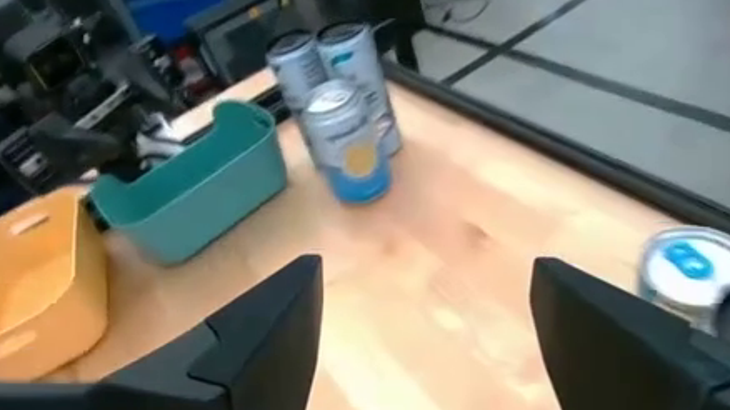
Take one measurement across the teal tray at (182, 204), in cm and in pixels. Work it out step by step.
Physical size ≈ 18.3 cm
Opposite edges: (121, 230), (275, 137)
Apparent size = √((275 − 121)² + (230 − 137)²) = 180 px
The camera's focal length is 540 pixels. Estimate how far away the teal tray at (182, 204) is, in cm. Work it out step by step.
Distance = focal length × physical size ÷ apparent size = 540 × 18.3 ÷ 180 = 54.9 cm
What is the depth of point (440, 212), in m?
0.539
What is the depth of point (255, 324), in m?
0.073
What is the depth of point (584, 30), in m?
2.420
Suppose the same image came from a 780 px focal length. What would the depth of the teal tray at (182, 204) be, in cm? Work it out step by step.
Distance = focal length × physical size ÷ apparent size = 780 × 18.3 ÷ 180 = 79.3 cm
